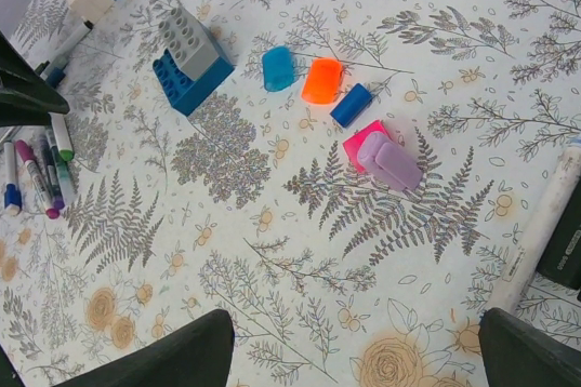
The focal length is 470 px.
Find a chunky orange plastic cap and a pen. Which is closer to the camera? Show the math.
Chunky orange plastic cap: at (324, 80), depth: about 35.5 cm
Pen: at (517, 275), depth: about 25.5 cm
Comparison: 25.5 < 35.5
Closer: pen
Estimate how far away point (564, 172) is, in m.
0.256
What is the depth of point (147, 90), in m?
0.472
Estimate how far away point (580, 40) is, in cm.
28.3
